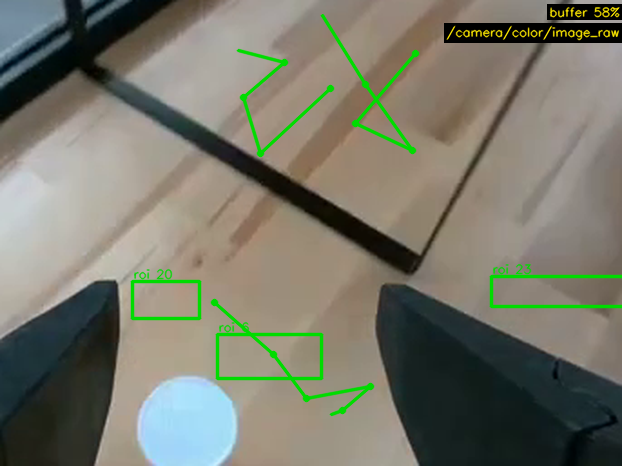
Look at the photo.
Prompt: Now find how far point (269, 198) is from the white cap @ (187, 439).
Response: Roughly 5.5 inches in a straight line.

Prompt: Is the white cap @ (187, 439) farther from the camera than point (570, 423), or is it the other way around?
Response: The white cap @ (187, 439) is further.

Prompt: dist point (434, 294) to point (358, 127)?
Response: My estimate is 3.7 inches.

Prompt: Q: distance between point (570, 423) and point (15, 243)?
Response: Roughly 9.0 inches in a straight line.

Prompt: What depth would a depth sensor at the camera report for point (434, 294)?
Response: Roughly 9.9 inches from the viewpoint.

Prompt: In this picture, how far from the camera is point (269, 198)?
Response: About 10.5 inches from the camera.

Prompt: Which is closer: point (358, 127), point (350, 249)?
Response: That would be point (350, 249).

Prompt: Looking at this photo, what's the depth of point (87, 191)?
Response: The camera is 10.0 inches from point (87, 191).

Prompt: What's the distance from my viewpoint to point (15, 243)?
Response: About 9.3 inches.

